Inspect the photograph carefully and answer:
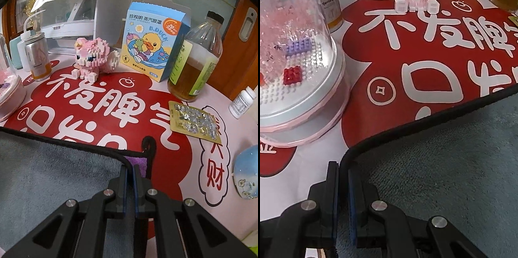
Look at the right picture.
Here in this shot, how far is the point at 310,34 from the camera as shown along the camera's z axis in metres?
0.12

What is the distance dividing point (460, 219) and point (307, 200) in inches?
3.94

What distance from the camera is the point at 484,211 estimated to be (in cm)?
12.0

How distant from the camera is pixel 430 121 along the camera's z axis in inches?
5.58

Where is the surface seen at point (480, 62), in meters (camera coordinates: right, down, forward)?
(0.107, -0.070, 0.193)

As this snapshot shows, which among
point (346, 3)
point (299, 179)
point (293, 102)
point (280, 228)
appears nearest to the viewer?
point (280, 228)

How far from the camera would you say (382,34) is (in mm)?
200

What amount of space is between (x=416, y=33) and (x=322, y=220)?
209 millimetres

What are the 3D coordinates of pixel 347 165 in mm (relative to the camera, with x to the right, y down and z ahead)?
(-25, 23, 118)

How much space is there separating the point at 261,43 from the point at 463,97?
16.8 cm

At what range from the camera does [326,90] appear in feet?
0.38

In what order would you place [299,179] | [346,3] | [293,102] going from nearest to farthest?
1. [293,102]
2. [299,179]
3. [346,3]

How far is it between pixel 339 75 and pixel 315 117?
34 millimetres

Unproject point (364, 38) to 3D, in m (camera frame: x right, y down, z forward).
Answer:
(-0.023, -0.099, 0.196)

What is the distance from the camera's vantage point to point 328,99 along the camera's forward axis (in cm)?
12.1

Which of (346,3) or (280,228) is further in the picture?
(346,3)

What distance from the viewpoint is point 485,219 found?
0.12 metres

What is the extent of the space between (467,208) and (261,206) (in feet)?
0.51

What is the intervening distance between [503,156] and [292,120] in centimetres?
16.0

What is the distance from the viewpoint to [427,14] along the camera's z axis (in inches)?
8.80

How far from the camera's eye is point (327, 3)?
166mm

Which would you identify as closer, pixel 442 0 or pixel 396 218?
pixel 396 218

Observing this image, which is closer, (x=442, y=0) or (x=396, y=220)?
(x=396, y=220)
